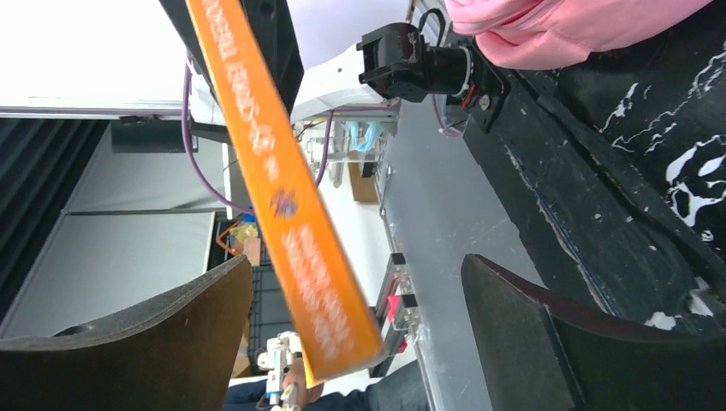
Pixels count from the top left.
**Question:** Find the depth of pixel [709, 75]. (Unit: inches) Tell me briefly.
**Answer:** Somewhere near 8.8 inches.

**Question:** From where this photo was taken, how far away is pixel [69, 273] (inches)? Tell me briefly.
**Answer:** About 101.6 inches.

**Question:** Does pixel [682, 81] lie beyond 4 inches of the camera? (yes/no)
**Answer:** Yes

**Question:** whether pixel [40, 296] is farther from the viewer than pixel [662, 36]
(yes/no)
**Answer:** Yes

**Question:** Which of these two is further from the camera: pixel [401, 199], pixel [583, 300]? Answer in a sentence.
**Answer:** Pixel [401, 199] is more distant.

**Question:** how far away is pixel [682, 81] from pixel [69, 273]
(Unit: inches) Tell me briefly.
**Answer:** ~130.2 inches

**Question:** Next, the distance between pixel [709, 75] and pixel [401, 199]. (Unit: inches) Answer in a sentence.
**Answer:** My estimate is 25.9 inches.

